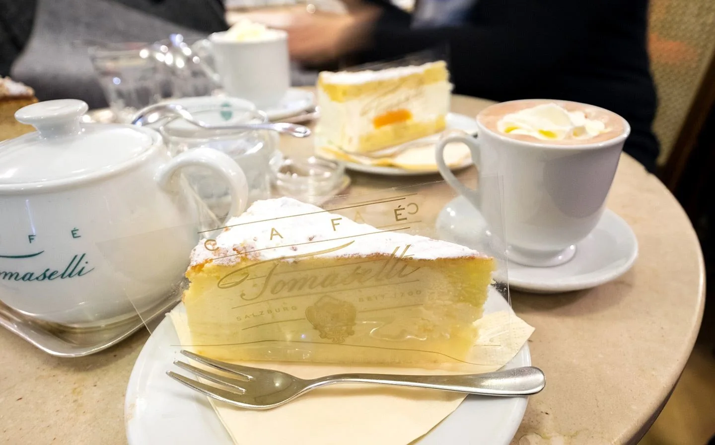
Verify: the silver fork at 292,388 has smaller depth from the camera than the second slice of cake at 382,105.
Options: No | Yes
Yes

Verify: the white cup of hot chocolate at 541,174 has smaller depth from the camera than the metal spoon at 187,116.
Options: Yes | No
Yes

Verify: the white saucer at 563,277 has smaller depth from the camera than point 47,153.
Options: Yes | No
No

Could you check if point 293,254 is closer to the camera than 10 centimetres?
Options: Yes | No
No

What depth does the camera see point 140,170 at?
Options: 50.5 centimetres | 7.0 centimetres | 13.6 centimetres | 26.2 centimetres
26.2 centimetres

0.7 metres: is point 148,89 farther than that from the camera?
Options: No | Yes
No

